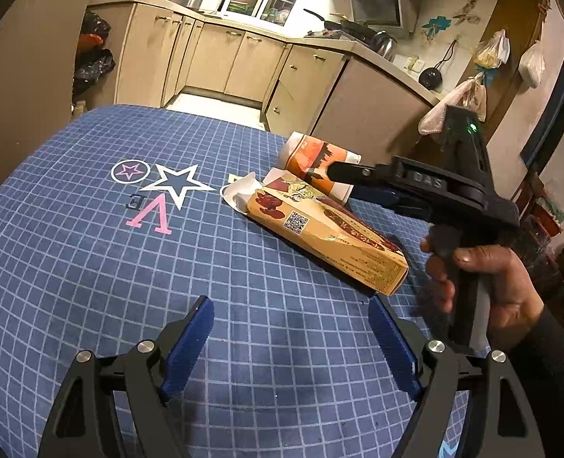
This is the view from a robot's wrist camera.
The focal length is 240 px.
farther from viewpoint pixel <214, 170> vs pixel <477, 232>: pixel <214, 170>
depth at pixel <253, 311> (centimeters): 14
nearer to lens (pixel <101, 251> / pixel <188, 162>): pixel <101, 251>
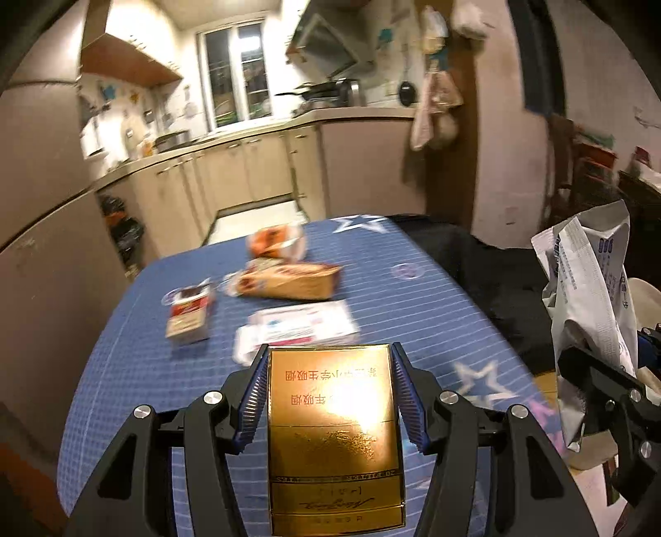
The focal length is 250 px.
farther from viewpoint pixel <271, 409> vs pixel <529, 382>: pixel <529, 382>
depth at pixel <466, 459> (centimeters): 5
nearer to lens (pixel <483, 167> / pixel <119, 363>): pixel <119, 363>
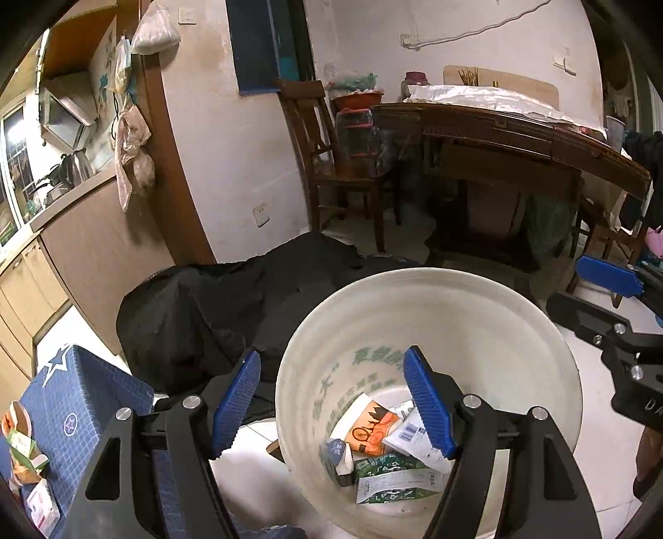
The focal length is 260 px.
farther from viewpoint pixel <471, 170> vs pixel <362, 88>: pixel <362, 88>
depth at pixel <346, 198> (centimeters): 160
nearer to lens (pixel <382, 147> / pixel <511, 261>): pixel <511, 261>
